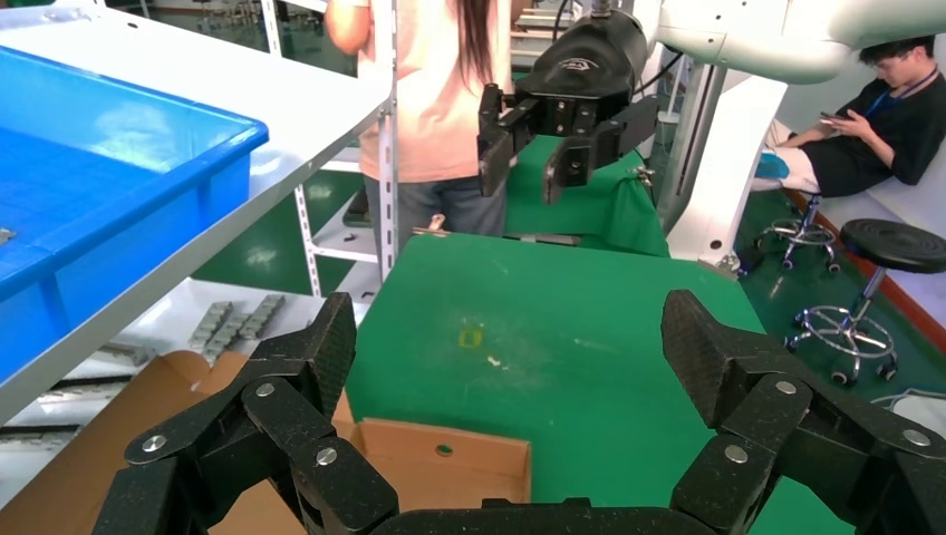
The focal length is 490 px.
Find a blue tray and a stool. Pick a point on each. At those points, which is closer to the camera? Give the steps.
Blue tray: at (126, 156), depth ≈ 42.2 cm
Stool: at (901, 247), depth ≈ 162.5 cm
Compare the depths: 42.2 < 162.5
Answer: blue tray
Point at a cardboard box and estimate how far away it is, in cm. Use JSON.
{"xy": [447, 467], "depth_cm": 51.2}
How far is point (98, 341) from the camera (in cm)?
27.2
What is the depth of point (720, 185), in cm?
184.4
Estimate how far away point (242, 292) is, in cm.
90.4
